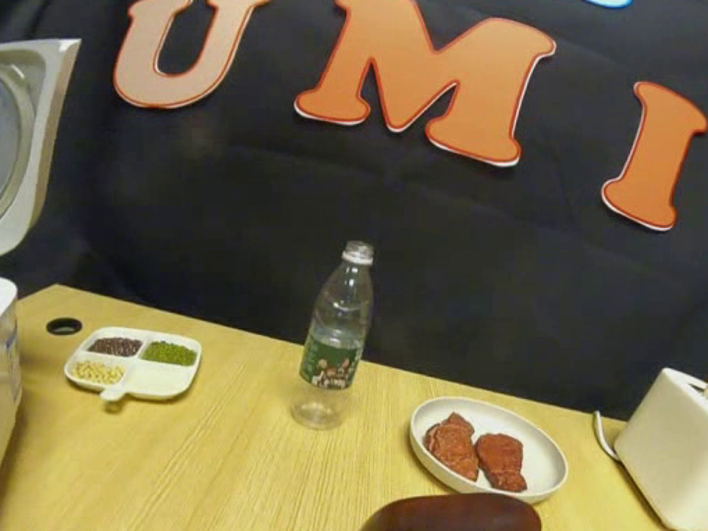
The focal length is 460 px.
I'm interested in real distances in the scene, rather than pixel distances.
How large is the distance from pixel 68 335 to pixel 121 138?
0.410 metres

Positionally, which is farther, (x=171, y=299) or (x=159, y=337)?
(x=171, y=299)

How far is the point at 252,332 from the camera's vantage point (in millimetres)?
689

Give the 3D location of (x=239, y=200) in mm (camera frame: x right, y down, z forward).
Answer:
(-184, -125, 711)

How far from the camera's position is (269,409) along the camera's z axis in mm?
483

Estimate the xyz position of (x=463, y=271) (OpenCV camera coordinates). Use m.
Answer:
(0.173, 0.008, 0.695)

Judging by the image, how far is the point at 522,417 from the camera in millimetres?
530

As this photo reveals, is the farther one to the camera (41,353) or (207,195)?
(207,195)

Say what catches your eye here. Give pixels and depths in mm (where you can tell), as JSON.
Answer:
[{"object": "water bottle", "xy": [335, 337]}, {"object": "wooden table", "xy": [249, 477], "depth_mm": 353}]

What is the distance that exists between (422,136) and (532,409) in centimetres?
50.8

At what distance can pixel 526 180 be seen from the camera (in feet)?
2.157

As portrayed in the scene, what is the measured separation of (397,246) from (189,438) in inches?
17.54

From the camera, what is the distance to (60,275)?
757 mm

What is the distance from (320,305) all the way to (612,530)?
426 mm

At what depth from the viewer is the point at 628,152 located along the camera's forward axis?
62.7 cm

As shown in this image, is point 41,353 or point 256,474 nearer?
point 256,474

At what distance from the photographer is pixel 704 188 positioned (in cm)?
61.6

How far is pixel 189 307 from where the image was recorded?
758 millimetres
